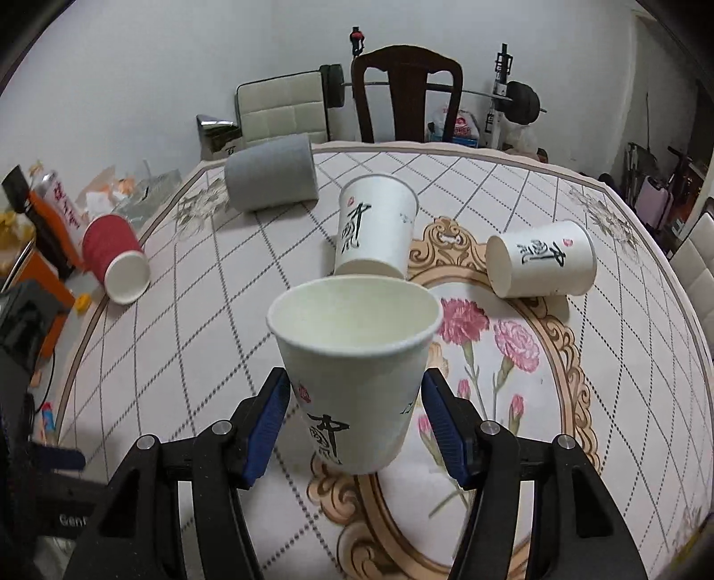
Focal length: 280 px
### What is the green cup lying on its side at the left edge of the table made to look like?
That cup is red, not green, and looks like a plain paper cup.

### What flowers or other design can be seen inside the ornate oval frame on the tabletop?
Pink flowers with green stems are printed inside the frame.

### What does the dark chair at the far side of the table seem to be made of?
Wood

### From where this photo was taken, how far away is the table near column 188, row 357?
Approximately 7.9 in.

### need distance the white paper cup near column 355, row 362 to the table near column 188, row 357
Approximately 7.3 in.

